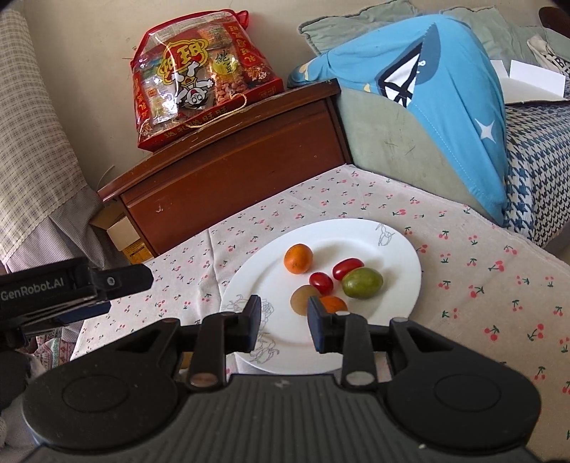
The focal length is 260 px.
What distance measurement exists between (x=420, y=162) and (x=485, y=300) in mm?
196

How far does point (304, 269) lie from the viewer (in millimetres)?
274

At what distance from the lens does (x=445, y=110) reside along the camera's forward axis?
207 millimetres

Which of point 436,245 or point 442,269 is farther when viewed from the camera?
point 436,245

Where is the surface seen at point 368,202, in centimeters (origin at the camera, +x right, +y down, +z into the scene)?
(12.2, -5.2, 35.5)

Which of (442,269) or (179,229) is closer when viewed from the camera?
(442,269)

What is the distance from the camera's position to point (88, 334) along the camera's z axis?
0.336 metres

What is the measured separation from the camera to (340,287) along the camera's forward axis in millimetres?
244

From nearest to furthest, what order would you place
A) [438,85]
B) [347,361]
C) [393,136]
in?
[347,361] < [438,85] < [393,136]

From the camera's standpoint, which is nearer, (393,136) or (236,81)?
(393,136)

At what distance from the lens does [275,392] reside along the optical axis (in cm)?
5.3

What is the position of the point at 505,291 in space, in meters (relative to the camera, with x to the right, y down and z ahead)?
(0.187, 0.043, 0.159)

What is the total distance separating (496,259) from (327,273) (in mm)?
174

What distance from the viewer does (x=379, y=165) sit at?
1.345ft

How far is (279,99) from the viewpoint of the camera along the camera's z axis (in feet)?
1.334

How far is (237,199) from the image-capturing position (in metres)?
0.487

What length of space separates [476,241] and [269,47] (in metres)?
0.787

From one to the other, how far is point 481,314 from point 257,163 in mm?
415

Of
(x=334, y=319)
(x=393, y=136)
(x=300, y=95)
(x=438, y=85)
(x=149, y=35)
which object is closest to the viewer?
(x=334, y=319)

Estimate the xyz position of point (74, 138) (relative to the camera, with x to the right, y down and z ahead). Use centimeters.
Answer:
(-72.9, -35.6, 67.4)

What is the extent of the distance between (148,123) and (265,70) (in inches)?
12.63

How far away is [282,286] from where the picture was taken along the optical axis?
27.8 cm

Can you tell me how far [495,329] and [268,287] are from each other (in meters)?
0.225
